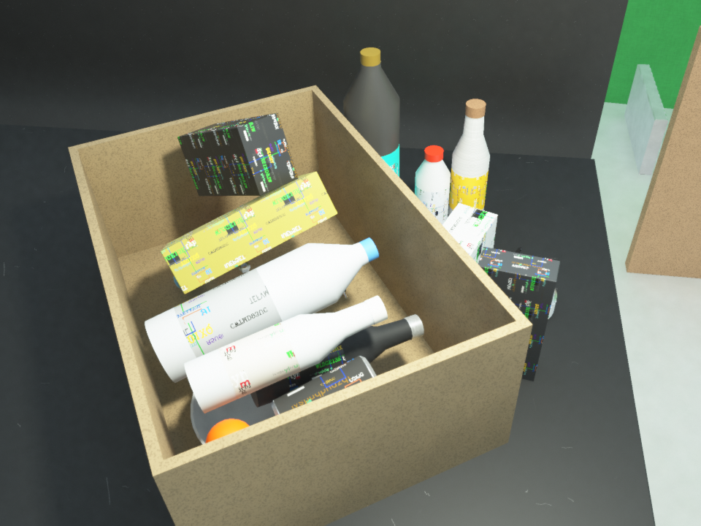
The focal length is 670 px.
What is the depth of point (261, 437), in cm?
62.0
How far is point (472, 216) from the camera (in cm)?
107.1
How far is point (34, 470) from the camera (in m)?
0.847
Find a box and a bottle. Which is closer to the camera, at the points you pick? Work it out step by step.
Box: at (239, 157), depth ~ 88.8 cm
Bottle: at (434, 183), depth ~ 108.3 cm
Compare the depths: 88.8 < 108.3
Closer: box
